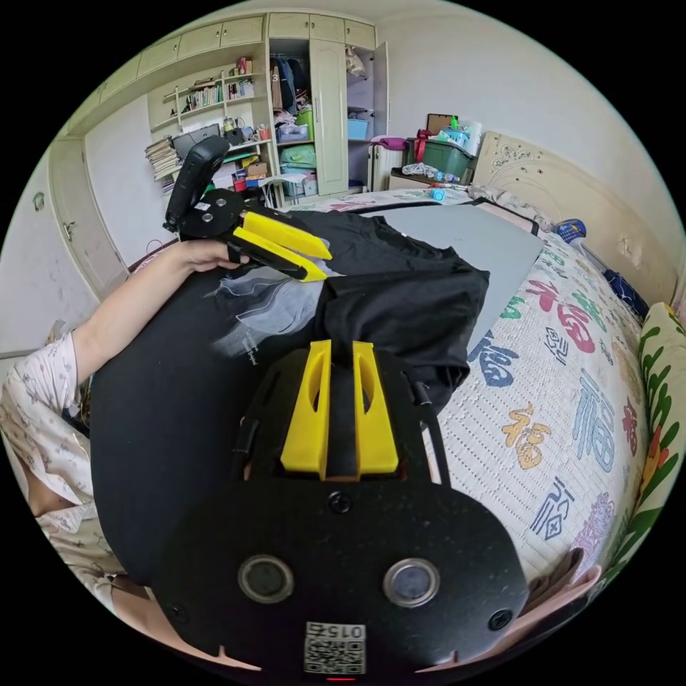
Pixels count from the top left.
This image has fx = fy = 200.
What's the 3D distance the spot at pixel x=460, y=464 to the spot at pixel x=316, y=189?
Approximately 478.2 centimeters.

What's the 3D distance the spot at pixel x=272, y=172 to the spot at pixel x=405, y=232?
Approximately 358.8 centimeters.

What's the 3D distance the spot at pixel x=509, y=296 to the spot at pixel x=474, y=445?
Approximately 55.7 centimeters.

From the camera, how far is the spot at pixel x=272, y=172?
Looks like 270.2 centimeters.

Order the spot at pixel x=510, y=373 and the spot at pixel x=474, y=445 by distance to the camera: which is closest?
Going with the spot at pixel x=474, y=445.

Along the optical axis, what's the offset from the spot at pixel x=509, y=296 to the spot at pixel x=405, y=232?
Around 29.3 centimeters, I think.

